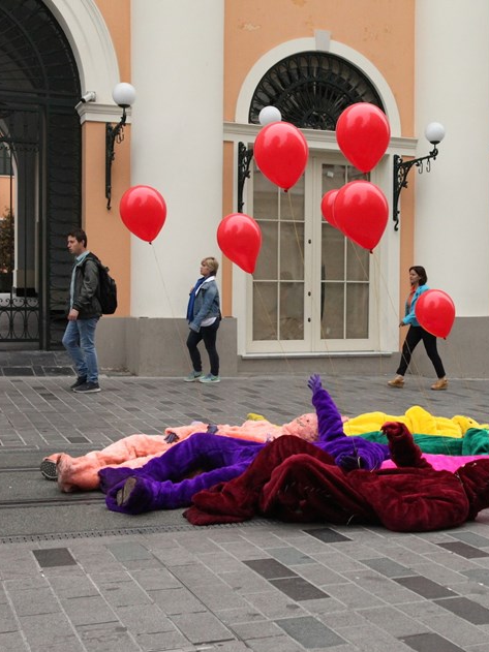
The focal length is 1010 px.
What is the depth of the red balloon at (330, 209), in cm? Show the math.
Opposite edges: (333, 189), (332, 227)
Physical size ≈ 32.5 cm
Apparent size = sqrt((333 - 332)^2 + (227 - 189)^2) = 38 px
Distance from the camera = focal length * physical size / apparent size = 1010 * 32.5 / 38 = 863.8 cm
